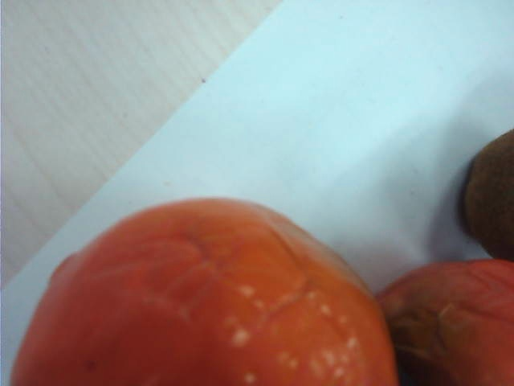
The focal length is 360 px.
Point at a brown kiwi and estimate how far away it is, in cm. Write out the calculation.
Pixel: (493, 194)
Edge pixels: (487, 145), (487, 252)
Size in the image = 252 - 145 = 107 px
True size ≈ 4.2 cm
Distance = focal length * true size / size in the image = 360 * 4.2 / 107 = 14.1 cm
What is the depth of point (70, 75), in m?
0.104
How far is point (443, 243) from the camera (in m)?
0.156
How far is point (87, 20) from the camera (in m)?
0.104
